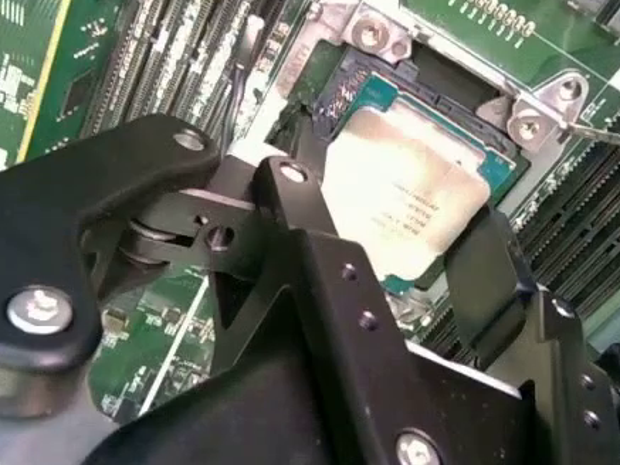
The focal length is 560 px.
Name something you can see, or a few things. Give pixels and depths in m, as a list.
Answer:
- cpu (414, 194): 0.144 m

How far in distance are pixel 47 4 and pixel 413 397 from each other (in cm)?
13.1

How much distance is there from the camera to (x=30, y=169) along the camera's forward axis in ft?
0.27

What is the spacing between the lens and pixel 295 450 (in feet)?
0.21

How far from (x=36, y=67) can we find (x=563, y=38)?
13.5 cm

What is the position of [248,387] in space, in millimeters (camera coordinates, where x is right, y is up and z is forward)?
(-7, -19, 69)

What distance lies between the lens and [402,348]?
0.251 ft

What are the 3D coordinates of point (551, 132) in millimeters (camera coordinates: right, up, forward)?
(62, 26, 140)

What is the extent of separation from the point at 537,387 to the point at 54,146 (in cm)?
12.1

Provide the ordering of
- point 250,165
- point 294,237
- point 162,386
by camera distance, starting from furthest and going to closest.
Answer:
point 162,386
point 250,165
point 294,237

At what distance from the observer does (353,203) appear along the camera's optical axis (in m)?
0.15

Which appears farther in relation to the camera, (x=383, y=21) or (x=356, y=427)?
(x=383, y=21)

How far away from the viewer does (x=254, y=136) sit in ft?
0.50

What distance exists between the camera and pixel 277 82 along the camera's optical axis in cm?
14.5

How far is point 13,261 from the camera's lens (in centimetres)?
6.8

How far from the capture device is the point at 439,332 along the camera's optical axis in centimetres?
18.5

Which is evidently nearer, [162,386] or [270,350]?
[270,350]

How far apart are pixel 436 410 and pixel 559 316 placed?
51 mm
